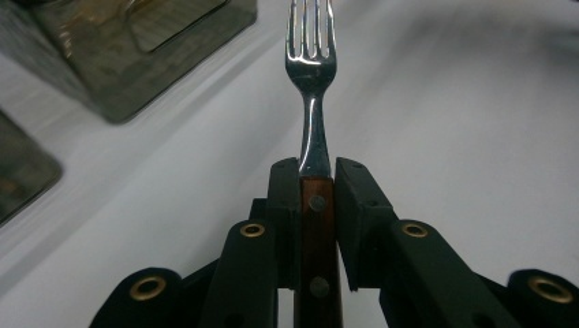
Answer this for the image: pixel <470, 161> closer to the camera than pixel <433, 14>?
Yes.
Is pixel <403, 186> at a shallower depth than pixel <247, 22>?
Yes.
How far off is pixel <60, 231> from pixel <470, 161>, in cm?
23.4 cm.
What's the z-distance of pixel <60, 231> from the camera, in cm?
14.9 cm.
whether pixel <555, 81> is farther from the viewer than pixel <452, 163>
Yes.
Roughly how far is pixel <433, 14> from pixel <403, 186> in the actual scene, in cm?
18.9 cm.
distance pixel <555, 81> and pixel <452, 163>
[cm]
12.9 cm.
